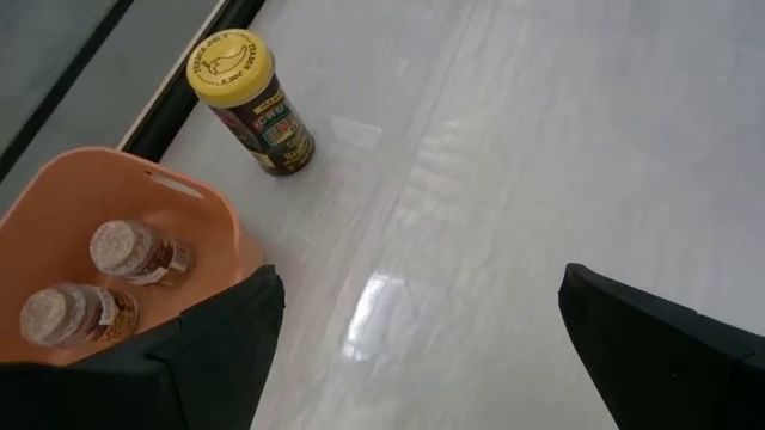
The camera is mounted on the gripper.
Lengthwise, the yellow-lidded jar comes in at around 114 millimeters.
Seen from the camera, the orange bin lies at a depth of 265 millimeters.
